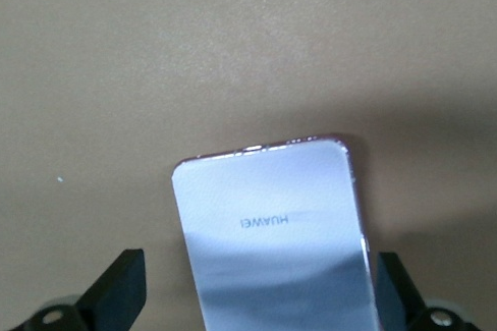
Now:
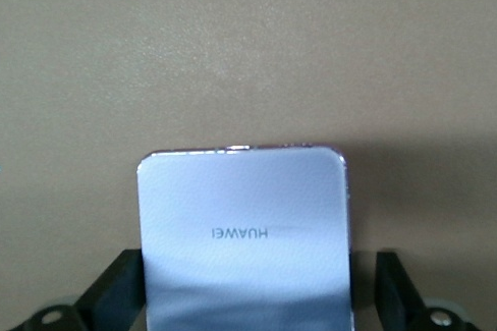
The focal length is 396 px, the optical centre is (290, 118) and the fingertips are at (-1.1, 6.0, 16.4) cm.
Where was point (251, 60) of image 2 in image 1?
[260, 66]
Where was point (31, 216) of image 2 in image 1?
[92, 216]
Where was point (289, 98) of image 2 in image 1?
[298, 97]
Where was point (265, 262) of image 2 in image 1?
[289, 243]
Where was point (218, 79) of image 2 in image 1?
[233, 86]
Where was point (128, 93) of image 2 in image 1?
[158, 105]
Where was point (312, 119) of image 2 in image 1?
[320, 114]
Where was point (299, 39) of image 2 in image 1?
[301, 42]
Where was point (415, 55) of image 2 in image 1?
[408, 47]
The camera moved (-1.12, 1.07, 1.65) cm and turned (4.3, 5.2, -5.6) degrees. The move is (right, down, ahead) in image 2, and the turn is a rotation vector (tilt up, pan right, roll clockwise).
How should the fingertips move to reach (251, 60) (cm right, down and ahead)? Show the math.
Same point in image 1: (260, 66)
Lens distortion: small
Corrected for the turn = (260, 66) rotated by (-4.3, -5.2, 5.6) degrees = (228, 91)
Parallax in y = 91 - 60 = 31 px
Pixels from centre = 91 - 118 = -27 px
Depth = (focal length * move down - pixels from centre * move ahead) / parallax = (396 * 1.07 - (-27) * 1.65) / 31 = (423.72 - (-44.55)) / 31 = 468.27 / 31 = 15.1 cm
Right of the camera = (x - centre x) * depth / focal length = (251 - 290) * 15.1 / 396 = -1.5 cm
Down from the camera = (y - centre y) * depth / focal length = (60 - 118) * 15.1 / 396 = -2.2 cm
From the fingertips = (right, down, depth) - fingertips = (-1.5, -2.2, 15.1) - (-1.1, 6.0, 16.4) = (-0.4, -8.2, -1.3) cm
Would closing now pinch that exact spot? no
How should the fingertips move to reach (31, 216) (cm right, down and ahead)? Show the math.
Same point in image 1: (92, 216)
Lens distortion: small
Corrected for the turn = (92, 216) rotated by (-4.3, -5.2, 5.6) degrees = (29, 231)
Parallax in y = 231 - 216 = 15 px
Pixels from centre = 231 - 118 = 113 px
Depth = (focal length * move down - pixels from centre * move ahead) / parallax = (396 * 1.07 - 113 * 1.65) / 15 = (423.72 - 186.45) / 15 = 237.27 / 15 = 15.8 cm
Right of the camera ~ -10.5 cm
Down from the camera ~ 4.0 cm
From the fingertips = (right, down, depth) - fingertips = (-10.5, 4.0, 15.8) - (-1.1, 6.0, 16.4) = (-9.4, -2.0, -0.6) cm
Would closing now pinch that exact spot? no
